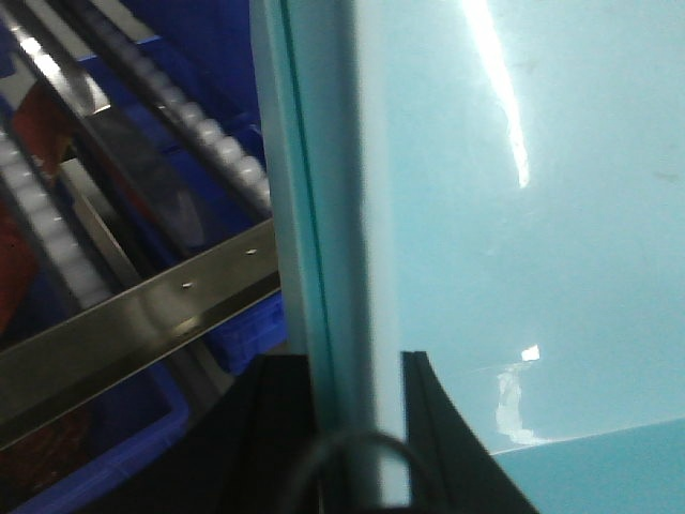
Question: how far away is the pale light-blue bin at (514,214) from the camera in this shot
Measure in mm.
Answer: 160 millimetres

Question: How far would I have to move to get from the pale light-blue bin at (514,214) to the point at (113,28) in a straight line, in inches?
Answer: 26.3 inches

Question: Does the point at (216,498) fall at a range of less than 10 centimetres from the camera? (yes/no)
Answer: yes

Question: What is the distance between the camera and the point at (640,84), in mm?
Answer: 189 millimetres

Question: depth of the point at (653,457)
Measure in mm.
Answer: 191 millimetres

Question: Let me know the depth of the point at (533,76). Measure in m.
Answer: 0.159 metres

